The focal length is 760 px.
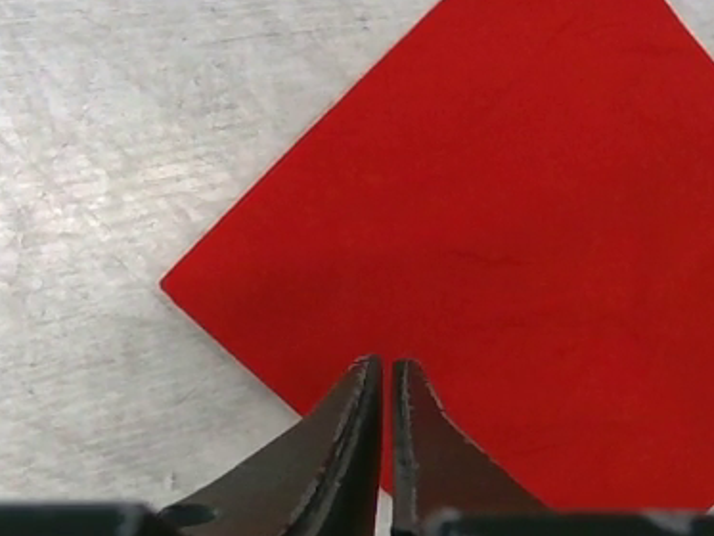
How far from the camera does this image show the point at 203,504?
0.256 feet

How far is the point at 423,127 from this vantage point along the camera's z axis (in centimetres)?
25.4

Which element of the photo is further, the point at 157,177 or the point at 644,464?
the point at 644,464

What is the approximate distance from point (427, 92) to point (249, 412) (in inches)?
4.76

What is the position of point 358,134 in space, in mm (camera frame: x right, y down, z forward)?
(1, -44, 250)

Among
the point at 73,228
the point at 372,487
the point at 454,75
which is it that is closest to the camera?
the point at 372,487

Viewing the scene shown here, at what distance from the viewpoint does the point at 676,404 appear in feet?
0.908

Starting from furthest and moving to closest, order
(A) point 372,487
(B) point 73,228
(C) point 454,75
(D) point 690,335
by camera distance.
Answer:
(D) point 690,335
(C) point 454,75
(B) point 73,228
(A) point 372,487

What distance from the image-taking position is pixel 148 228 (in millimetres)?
237

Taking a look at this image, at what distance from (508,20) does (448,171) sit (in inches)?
2.26

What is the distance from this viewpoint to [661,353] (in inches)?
10.82

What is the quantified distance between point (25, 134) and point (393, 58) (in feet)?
0.380

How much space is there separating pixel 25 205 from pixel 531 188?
6.41 inches

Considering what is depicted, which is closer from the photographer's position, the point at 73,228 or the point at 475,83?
the point at 73,228

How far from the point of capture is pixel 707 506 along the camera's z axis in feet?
0.921

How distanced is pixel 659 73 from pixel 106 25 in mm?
192

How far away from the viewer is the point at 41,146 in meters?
0.230

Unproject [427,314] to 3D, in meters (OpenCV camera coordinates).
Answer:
(0.024, 0.016, 0.255)

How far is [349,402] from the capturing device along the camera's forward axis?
0.374 ft

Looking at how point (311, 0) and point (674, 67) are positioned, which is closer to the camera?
point (311, 0)

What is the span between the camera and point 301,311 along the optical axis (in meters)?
0.246

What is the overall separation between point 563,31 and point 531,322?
10.4 centimetres

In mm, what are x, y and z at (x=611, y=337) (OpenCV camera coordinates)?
(94, 26, 270)
